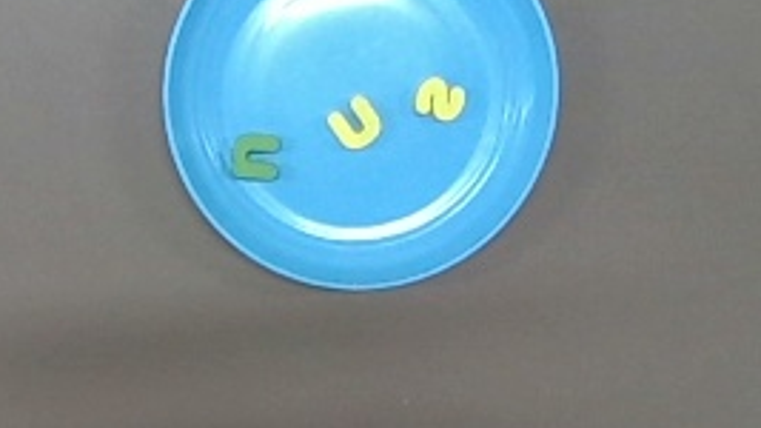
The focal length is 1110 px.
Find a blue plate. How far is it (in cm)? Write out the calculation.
Pixel: (363, 49)
Endpoints: (163, 92), (557, 92)
Apparent size = 557 - 163 = 394 px
Physical size ≈ 19.7 cm
Distance from the camera = focal length × physical size / apparent size = 1110 × 19.7 / 394 = 55.5 cm
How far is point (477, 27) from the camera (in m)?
0.560
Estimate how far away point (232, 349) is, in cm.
59.7
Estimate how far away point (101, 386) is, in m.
0.601
